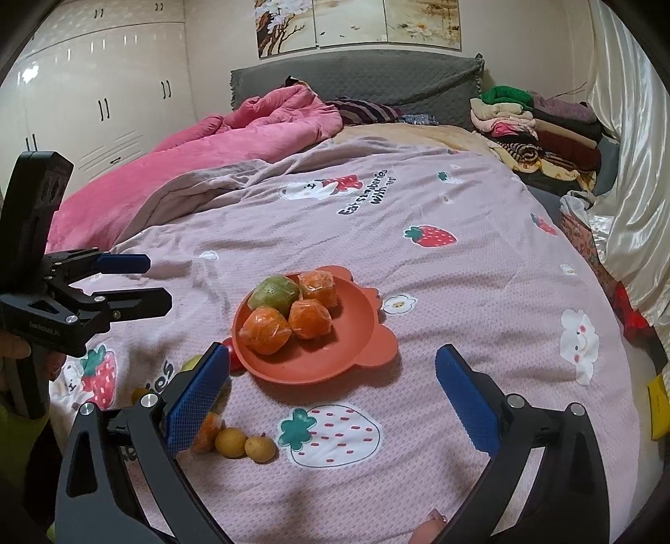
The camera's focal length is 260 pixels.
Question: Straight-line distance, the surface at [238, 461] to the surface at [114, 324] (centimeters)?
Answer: Looks like 25 centimeters.

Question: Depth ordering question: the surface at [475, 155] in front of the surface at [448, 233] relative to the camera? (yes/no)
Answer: No

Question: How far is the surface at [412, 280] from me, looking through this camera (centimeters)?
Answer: About 27 centimeters from the camera.

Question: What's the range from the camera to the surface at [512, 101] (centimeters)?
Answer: Roughly 98 centimeters from the viewpoint.

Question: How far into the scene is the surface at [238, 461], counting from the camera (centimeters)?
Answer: 15 centimeters or so.

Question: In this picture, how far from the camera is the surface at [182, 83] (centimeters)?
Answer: I'd say 188 centimeters.

